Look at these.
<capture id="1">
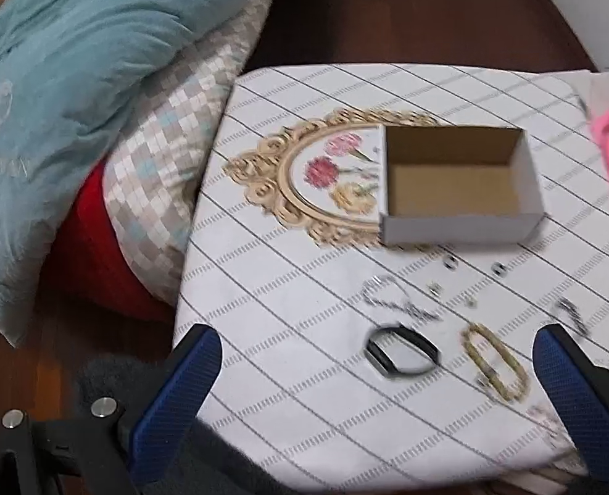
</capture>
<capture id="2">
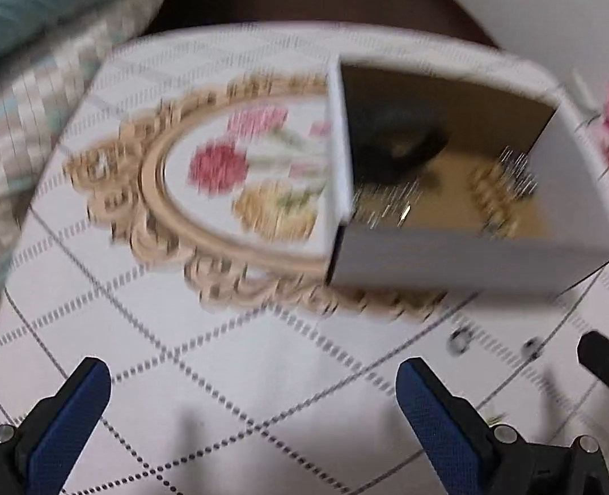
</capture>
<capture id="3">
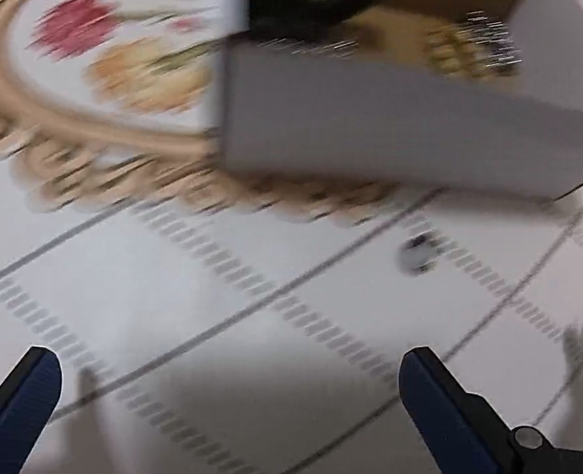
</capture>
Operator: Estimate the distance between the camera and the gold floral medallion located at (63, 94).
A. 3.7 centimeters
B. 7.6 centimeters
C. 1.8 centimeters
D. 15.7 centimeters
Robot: D.
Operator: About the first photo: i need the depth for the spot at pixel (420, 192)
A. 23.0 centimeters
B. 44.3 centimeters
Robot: B.
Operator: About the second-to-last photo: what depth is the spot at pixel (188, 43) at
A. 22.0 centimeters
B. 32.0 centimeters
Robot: B.
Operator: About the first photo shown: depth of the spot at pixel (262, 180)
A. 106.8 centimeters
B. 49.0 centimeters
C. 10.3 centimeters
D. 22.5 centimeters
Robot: B.
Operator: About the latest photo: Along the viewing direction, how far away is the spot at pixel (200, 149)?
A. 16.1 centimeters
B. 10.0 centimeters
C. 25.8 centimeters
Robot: A.
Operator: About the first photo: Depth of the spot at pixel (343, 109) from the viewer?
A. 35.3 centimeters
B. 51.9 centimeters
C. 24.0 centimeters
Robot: B.
